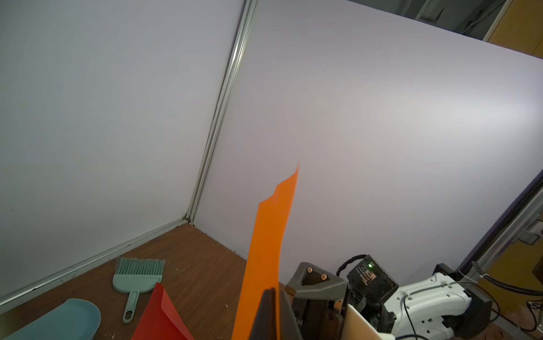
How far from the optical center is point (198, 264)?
68.1 cm

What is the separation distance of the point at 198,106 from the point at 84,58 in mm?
320

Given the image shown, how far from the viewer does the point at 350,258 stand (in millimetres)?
684

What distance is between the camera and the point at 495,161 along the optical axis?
1.801 feet

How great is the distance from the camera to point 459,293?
0.366 meters

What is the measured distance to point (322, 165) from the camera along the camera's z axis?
688 millimetres

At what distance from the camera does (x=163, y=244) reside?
0.696m

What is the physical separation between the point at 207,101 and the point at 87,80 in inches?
13.89

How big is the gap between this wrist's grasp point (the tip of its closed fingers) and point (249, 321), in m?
0.024

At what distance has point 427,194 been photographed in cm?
61.1

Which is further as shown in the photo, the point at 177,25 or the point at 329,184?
the point at 329,184

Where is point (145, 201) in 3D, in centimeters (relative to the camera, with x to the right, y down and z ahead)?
(-41.7, 5.3, 62.8)

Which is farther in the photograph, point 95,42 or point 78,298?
point 78,298

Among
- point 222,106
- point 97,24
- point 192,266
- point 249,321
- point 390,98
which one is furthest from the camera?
point 222,106

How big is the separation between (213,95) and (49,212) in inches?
21.29

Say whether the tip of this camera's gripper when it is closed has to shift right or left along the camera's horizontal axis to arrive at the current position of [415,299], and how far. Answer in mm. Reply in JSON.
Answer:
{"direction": "right", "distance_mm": 272}

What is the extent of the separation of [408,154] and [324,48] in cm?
42.6

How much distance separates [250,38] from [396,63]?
19.58 inches

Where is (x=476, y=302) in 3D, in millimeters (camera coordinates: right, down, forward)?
(394, 211, 364)

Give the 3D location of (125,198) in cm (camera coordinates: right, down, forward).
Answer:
(-43.0, 3.8, 55.8)

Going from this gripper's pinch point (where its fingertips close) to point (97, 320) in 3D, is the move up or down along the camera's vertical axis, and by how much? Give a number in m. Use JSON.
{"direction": "down", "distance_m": 0.232}

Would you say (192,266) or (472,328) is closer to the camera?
(472,328)

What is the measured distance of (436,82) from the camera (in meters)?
0.559

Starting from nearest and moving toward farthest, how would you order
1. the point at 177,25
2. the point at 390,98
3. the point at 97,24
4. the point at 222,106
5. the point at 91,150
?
the point at 97,24 < the point at 91,150 < the point at 177,25 < the point at 390,98 < the point at 222,106

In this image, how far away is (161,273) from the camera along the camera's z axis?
584 millimetres

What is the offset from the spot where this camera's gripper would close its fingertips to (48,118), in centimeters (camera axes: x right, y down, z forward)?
(-41.2, -16.6, 25.6)

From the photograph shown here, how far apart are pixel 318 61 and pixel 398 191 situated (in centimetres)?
48.5
